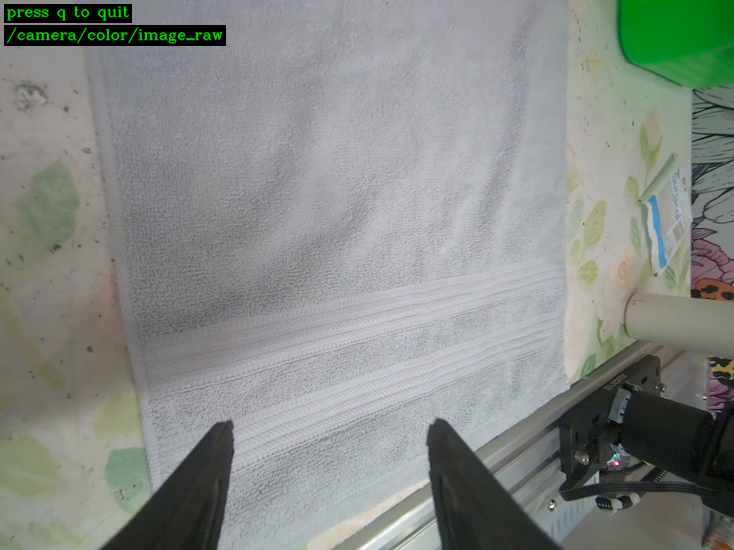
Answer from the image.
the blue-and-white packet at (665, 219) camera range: 16.2 in
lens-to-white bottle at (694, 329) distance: 13.4 in
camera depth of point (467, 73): 8.6 in
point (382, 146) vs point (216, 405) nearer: point (216, 405)
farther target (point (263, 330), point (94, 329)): point (263, 330)
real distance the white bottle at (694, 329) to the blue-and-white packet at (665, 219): 5.4 in
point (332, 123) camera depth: 6.5 in
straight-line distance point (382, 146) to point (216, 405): 6.3 in
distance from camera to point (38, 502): 4.3 in
